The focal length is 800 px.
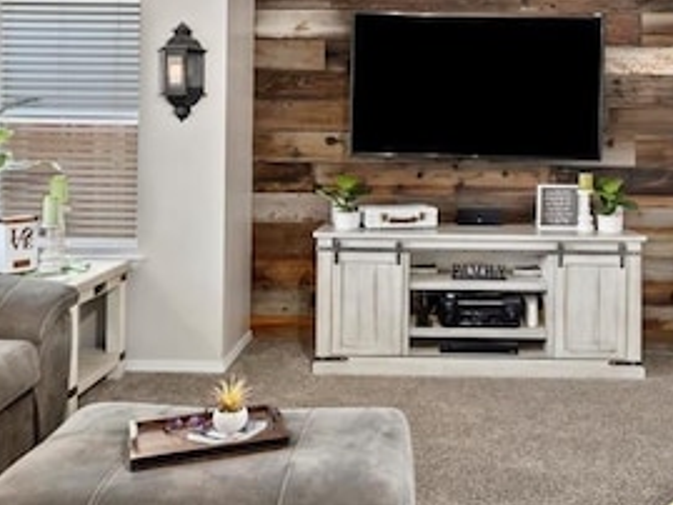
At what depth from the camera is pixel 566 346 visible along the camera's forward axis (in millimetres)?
4374

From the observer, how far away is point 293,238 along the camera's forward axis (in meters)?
5.09

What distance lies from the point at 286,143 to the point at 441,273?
1288 mm

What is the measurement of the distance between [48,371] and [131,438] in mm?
1197

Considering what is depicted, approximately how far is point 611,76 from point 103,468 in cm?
382

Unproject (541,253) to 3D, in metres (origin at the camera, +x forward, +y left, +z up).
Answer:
(4.40, -1.16, 0.00)

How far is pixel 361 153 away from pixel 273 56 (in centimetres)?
84

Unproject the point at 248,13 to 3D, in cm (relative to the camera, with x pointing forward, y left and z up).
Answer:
(471, 52, 144)

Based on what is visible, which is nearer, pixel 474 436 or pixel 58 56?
pixel 474 436

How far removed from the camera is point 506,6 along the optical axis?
15.5ft

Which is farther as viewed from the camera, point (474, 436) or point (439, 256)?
point (439, 256)

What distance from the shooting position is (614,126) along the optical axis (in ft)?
15.7

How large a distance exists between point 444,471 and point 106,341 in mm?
2107

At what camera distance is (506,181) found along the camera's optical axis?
4.91 m

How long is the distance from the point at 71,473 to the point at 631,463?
2.13m

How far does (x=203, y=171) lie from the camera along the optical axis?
439 cm

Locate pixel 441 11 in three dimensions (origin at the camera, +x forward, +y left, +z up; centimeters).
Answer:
(475, -66, 150)

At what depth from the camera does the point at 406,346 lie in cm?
448

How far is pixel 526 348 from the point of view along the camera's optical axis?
14.7 ft

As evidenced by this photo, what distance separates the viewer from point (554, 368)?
4359 millimetres
